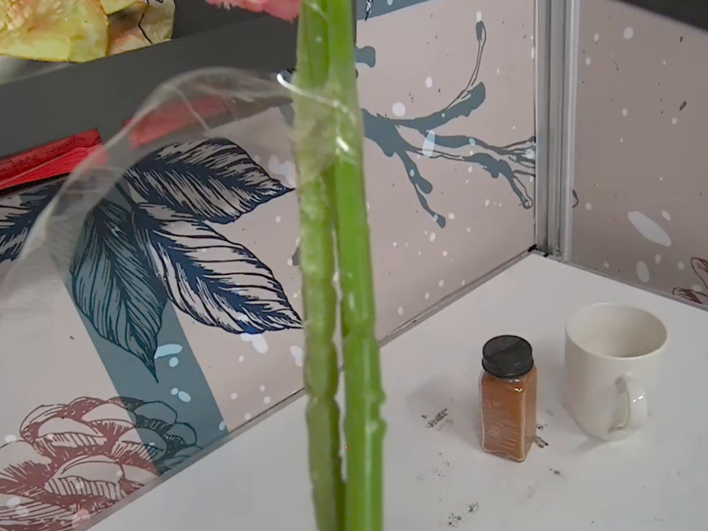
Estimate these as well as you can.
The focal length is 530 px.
> Identify whichever of the brown spice jar at (507, 399) and the surface at (488, 24) lies farther from the camera.
the surface at (488, 24)
> Say the depth of the surface at (624, 349). I need it in mm.
about 492 millimeters
> camera to the surface at (472, 237) longer than camera to the surface at (119, 465)? Return a boolean.
true
> Now find how far the surface at (624, 349) is from the brown spice jar at (507, 399). I need it in mm.
about 129 millimeters
> The surface at (346, 365) or the surface at (81, 469): which one is nearer the camera?
the surface at (346, 365)
> Is the separation between the surface at (110, 480) and the camera under 1000 millimeters? Return a boolean.
true
> Give an estimate of the distance between the surface at (119, 465) and the surface at (488, 24). I need it in mm.
about 657 millimeters
